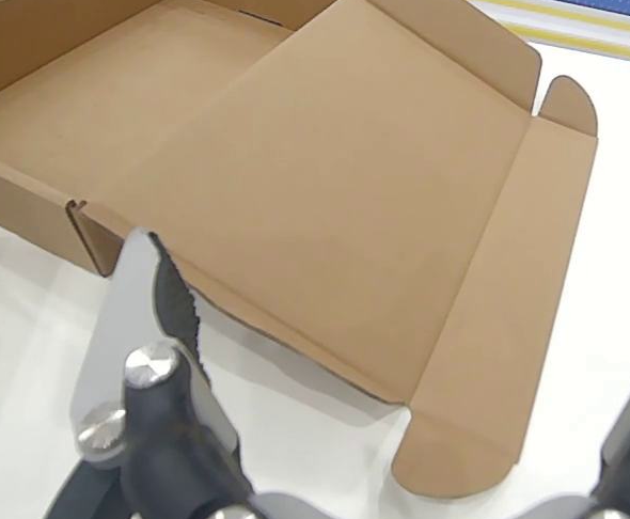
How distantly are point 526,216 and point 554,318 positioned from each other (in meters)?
0.089

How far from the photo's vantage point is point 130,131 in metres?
0.425

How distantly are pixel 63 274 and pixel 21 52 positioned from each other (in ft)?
0.746

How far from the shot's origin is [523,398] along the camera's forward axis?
0.284 metres

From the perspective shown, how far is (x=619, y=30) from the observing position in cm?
214.4

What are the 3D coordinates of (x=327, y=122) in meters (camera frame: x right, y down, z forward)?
(0.008, -0.097, 0.363)

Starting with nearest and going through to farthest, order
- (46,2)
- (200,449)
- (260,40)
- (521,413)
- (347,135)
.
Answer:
(200,449) → (521,413) → (347,135) → (46,2) → (260,40)

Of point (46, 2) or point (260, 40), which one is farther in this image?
point (260, 40)

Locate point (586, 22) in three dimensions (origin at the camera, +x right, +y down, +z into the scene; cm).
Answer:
(129.2, -114.0, 216.8)

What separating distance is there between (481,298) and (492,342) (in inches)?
1.24

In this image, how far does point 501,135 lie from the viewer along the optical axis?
0.411 metres

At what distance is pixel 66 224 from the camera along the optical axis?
0.310 metres

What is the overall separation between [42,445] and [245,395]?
0.321ft

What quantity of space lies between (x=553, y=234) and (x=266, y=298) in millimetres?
214

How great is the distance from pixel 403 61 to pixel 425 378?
0.268 meters

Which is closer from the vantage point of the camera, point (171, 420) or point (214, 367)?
point (171, 420)

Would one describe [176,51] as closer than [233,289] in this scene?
No

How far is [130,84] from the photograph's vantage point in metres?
0.462

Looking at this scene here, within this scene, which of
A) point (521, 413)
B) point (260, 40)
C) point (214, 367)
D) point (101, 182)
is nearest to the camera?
point (521, 413)

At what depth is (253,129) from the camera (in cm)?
34.3

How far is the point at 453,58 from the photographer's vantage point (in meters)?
0.443

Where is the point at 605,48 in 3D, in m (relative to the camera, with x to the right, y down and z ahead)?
(1.304, -0.954, 2.033)

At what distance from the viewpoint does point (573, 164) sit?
40.0 cm
